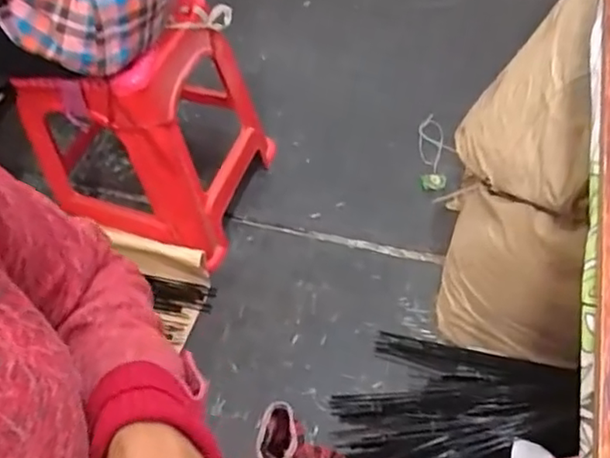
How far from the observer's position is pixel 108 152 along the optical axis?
1.667m

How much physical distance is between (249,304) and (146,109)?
0.495 m

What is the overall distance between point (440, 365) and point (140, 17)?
0.827 metres

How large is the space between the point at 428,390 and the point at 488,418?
0.433ft

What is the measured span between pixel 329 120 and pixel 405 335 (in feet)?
2.537

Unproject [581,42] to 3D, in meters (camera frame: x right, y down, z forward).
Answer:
(0.397, -0.268, 0.872)

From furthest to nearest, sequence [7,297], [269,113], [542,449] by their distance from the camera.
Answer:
[269,113] → [542,449] → [7,297]

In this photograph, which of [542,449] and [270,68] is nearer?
[542,449]

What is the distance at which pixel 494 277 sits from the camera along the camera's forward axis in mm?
1110

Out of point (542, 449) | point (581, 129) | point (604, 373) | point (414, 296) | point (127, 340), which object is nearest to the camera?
point (127, 340)

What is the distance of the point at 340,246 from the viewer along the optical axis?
1414mm

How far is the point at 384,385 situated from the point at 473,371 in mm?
175

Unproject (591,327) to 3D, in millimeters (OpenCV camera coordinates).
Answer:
(217, 74, 469)

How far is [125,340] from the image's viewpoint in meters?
0.327

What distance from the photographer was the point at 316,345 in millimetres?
1300

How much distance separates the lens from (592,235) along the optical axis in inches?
20.18

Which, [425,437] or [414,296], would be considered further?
[414,296]

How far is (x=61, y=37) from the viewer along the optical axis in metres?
0.907

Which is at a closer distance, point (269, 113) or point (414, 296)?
point (414, 296)

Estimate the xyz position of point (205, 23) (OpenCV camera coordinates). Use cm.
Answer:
(-18.9, -39.1, 116.7)

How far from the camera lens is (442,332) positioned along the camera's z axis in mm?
1258

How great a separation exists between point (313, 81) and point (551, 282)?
108.8 cm

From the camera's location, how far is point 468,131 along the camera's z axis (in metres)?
1.159
